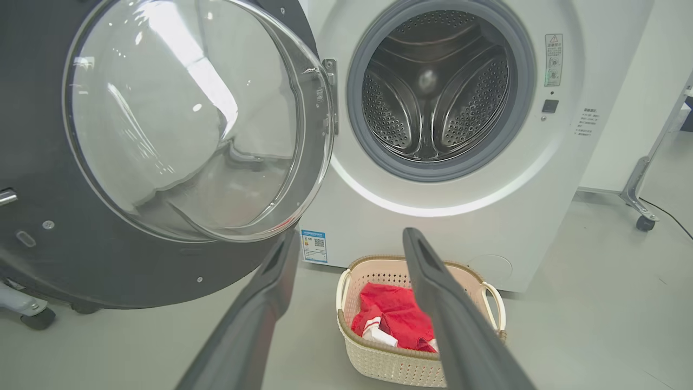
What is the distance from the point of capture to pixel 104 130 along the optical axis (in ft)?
0.732

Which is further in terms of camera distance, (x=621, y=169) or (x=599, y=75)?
(x=621, y=169)

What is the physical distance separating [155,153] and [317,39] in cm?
35.8

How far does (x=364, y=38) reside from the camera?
464 mm

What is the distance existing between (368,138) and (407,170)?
110mm

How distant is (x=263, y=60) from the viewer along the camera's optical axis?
32.6 centimetres

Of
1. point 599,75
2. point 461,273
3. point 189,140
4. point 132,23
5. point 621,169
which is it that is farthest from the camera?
point 621,169

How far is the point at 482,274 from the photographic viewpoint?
67.7 centimetres

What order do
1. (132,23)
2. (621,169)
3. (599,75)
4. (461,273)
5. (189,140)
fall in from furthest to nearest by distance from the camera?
1. (621,169)
2. (461,273)
3. (599,75)
4. (189,140)
5. (132,23)

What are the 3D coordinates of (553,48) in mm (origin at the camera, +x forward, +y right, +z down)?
(414, 337, -263)

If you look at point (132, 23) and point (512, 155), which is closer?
point (132, 23)

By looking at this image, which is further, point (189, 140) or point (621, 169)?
point (621, 169)

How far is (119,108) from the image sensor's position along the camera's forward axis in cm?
22.6

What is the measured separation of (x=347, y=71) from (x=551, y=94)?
364 millimetres

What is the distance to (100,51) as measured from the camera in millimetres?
199

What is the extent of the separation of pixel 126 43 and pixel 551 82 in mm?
587

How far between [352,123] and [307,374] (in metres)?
0.486

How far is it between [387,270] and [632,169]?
117.9cm

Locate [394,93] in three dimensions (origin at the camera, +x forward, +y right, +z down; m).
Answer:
(0.777, 0.141, -0.339)

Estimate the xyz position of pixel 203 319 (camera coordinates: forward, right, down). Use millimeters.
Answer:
(492, -272, 210)

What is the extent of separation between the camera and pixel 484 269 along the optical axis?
66.6 cm

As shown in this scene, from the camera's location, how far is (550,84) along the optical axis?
440 mm

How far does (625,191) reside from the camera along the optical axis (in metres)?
1.046
